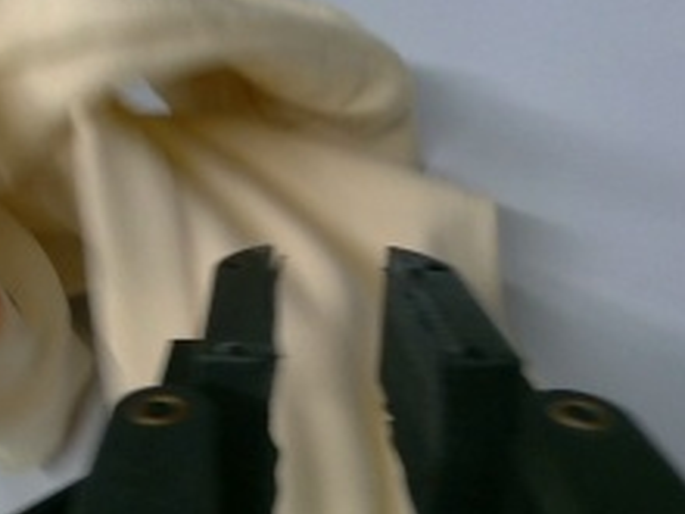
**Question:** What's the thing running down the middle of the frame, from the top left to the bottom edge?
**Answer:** It's a piece of soft, cream-coloured fabric with folds in it.

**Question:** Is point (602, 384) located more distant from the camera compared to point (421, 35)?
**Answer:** no

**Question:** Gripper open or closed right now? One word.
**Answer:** Open

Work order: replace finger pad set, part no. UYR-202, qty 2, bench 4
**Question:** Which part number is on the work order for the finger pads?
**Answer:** UYR-202

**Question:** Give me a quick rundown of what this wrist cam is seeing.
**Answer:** Two black gripper fingers reach in from the bottom, with cream fabric lying folded and bunched around and between them. The fabric rests on a plain, pale grey-blue surface. The image is a bit blurry.

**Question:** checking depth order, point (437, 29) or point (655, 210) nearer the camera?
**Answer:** point (655, 210)

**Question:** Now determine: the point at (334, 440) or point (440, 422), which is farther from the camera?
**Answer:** the point at (334, 440)

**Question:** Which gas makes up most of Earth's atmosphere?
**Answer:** Nitrogen

